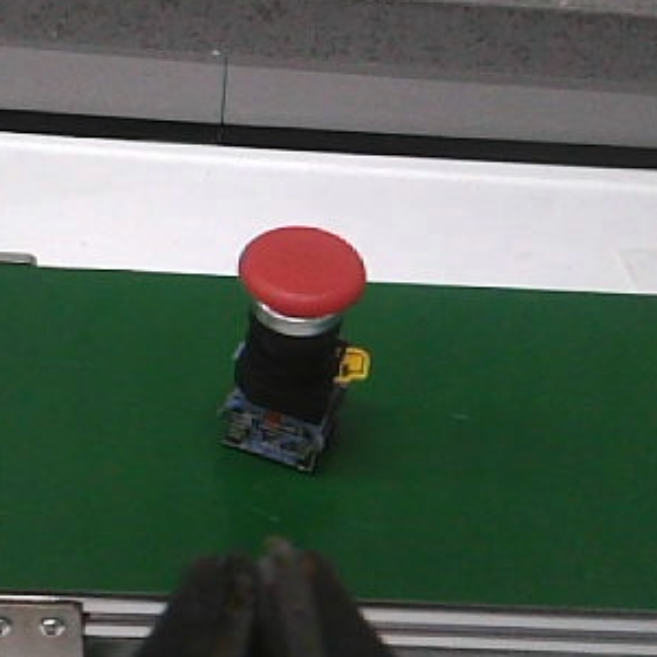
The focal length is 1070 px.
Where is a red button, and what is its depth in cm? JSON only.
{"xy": [303, 272], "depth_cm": 30.7}
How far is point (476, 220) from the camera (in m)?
0.58
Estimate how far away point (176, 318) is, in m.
0.40
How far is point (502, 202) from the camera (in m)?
0.59
